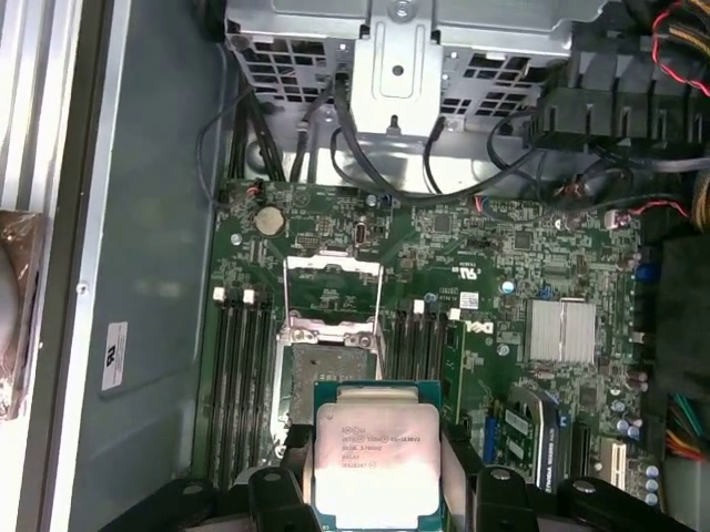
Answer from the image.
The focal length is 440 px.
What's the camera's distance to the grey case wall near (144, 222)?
about 216 mm
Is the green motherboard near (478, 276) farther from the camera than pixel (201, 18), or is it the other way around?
the green motherboard near (478, 276)
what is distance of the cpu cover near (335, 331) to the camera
about 302 mm
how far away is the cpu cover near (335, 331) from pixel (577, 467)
about 188 mm
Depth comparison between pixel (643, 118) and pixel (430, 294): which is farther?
pixel (430, 294)
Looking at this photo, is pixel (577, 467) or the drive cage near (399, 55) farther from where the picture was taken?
pixel (577, 467)
